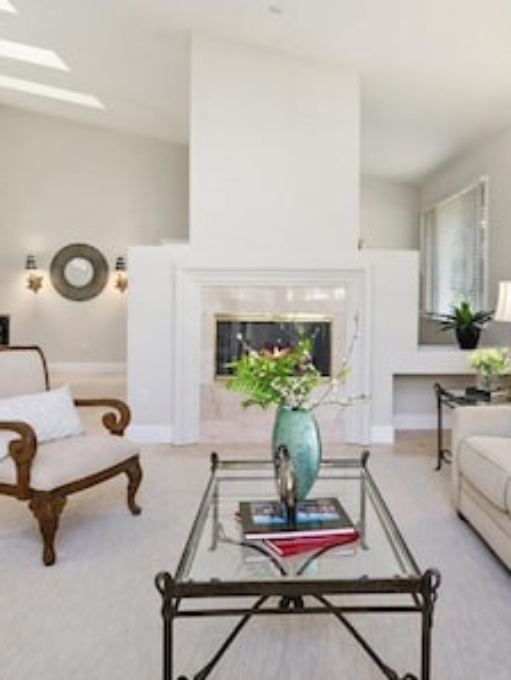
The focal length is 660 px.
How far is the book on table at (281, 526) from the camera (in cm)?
215.4
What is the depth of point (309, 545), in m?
2.006
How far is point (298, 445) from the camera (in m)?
2.326
